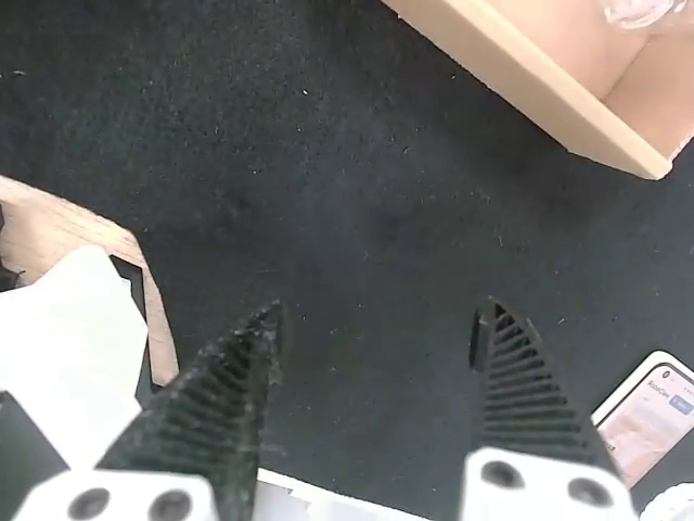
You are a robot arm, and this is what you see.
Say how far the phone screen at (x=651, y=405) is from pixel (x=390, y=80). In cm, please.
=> 24 centimetres
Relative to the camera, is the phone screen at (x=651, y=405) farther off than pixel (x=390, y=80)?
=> yes
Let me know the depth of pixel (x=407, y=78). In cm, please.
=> 20 centimetres
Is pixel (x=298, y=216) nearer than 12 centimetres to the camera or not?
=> no
